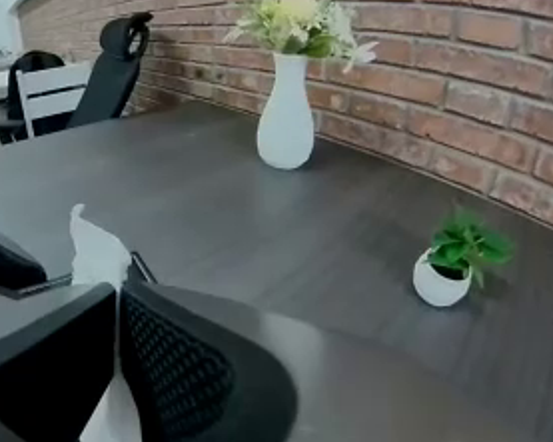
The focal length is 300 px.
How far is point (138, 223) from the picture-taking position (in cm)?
39.9

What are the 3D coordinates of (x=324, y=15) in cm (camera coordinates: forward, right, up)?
(43.0, 10.0, 30.3)

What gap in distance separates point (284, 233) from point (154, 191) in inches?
8.42

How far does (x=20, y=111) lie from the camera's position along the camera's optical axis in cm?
97.1

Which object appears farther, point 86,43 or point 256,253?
point 86,43

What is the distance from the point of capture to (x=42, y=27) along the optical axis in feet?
5.734

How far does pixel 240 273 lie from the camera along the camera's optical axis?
1.201 ft

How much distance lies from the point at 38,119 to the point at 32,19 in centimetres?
220.9

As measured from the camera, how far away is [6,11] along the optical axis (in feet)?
6.614

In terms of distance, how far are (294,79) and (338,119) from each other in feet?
0.715

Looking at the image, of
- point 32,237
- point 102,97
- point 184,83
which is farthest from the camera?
point 184,83

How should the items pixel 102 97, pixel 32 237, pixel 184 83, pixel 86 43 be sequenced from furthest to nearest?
pixel 86 43, pixel 184 83, pixel 102 97, pixel 32 237

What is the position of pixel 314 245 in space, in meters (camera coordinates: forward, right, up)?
(0.428, 0.049, -0.031)

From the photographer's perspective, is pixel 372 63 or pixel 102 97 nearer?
pixel 372 63

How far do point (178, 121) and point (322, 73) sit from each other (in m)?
0.382

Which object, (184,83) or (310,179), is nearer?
(310,179)

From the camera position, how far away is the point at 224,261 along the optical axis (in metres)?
0.376

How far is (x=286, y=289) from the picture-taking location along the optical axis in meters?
0.361

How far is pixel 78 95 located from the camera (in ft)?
3.647

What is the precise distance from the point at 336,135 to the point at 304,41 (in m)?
0.314

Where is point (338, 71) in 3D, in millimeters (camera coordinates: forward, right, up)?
(640, 152, 305)

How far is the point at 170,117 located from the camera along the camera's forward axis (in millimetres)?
772

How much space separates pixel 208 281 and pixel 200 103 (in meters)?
0.716
